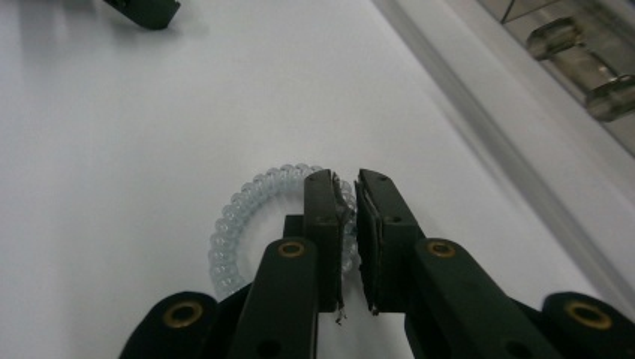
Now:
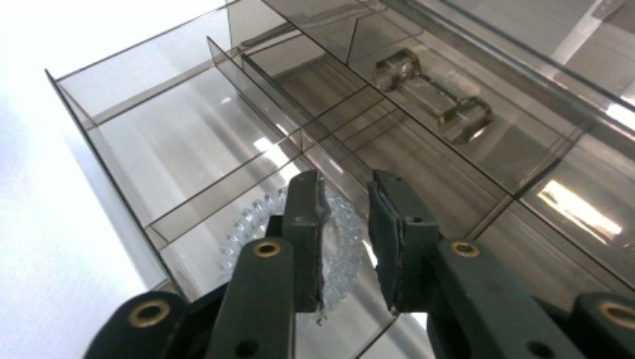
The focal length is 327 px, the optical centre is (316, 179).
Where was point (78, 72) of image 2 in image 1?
out of view
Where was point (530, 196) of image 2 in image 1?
moved
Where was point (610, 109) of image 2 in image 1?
out of view
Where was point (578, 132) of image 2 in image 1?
moved
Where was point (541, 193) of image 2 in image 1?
moved
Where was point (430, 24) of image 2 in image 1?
moved
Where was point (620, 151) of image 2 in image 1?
out of view
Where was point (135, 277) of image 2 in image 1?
[424, 75]
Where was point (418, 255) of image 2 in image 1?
on the gripper
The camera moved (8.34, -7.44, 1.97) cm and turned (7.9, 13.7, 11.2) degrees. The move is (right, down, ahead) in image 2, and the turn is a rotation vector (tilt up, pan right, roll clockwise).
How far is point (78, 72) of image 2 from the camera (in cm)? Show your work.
In image 1: out of view, so can't triangulate
Estimated depth: about 12.7 cm
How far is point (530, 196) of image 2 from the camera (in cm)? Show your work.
In image 1: it moved, so can't triangulate
Estimated depth: about 9.0 cm
